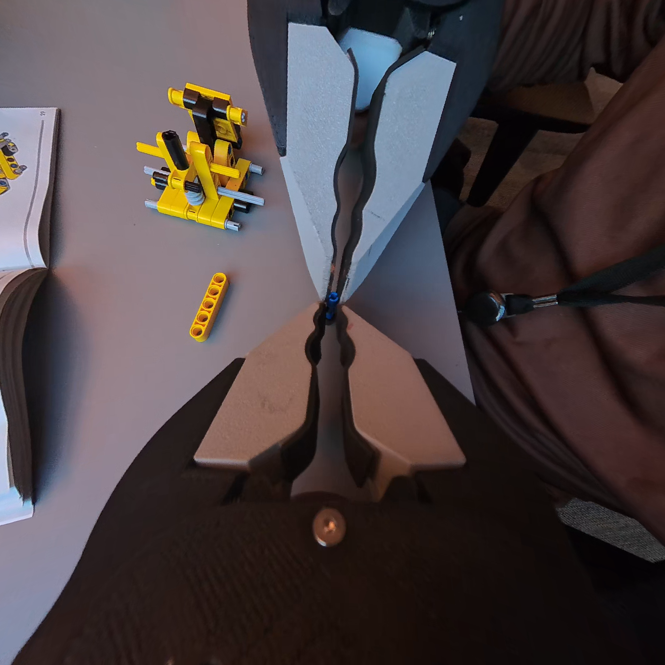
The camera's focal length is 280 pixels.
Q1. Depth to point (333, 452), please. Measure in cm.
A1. ~14.4 cm

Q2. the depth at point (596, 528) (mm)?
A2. ~832 mm

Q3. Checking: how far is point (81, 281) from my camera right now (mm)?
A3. ~152 mm

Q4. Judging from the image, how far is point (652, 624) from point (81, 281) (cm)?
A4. ~41.5 cm

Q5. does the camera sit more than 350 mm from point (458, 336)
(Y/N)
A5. N

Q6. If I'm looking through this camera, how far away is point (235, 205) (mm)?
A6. ~174 mm

